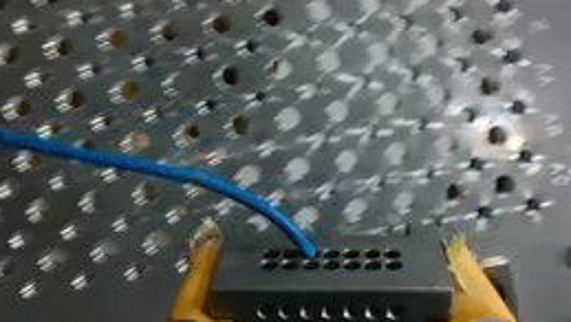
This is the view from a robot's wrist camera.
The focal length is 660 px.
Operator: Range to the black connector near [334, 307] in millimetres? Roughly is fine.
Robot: 107
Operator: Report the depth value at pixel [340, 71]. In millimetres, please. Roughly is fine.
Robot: 257
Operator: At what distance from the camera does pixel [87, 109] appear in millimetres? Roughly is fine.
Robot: 257
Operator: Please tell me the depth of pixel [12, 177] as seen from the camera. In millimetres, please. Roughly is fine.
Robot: 259
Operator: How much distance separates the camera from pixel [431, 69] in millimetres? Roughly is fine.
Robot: 257
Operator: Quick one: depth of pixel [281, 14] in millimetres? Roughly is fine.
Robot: 255
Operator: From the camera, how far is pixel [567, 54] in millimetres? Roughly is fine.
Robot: 257
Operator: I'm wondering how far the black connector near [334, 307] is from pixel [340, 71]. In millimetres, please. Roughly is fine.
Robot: 161
